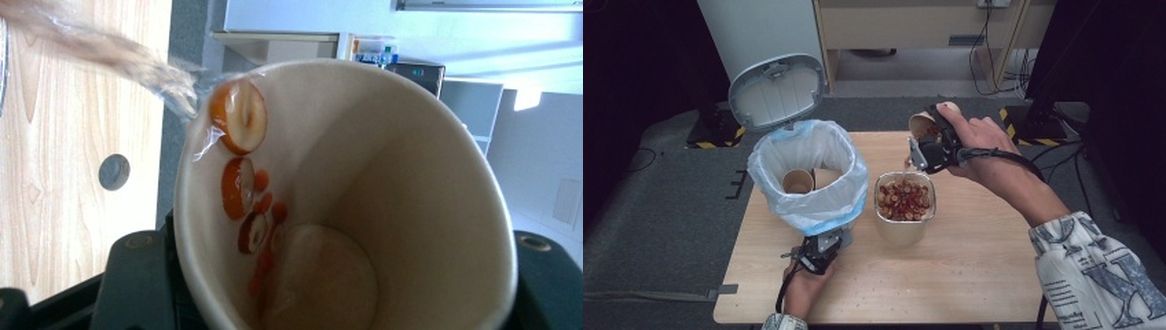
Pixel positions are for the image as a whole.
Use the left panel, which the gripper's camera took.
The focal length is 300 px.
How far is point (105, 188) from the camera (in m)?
0.39
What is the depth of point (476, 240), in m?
0.07
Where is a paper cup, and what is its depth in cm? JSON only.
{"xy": [411, 193], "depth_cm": 9.4}
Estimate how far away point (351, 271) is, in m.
0.14
